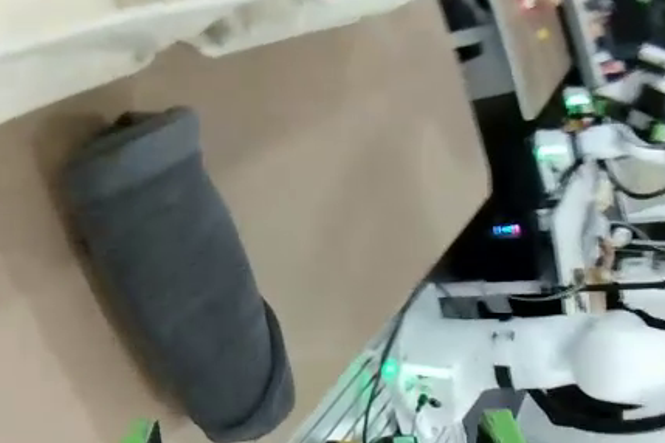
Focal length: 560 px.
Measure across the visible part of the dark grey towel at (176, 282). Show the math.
Real size ≈ 8.3 cm
Endpoints: (115, 306), (245, 255)
Size in the image = √((245 − 115)² + (306 − 255)²) = 140 px
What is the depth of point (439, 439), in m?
1.006
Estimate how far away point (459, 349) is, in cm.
84.3
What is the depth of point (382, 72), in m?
0.641
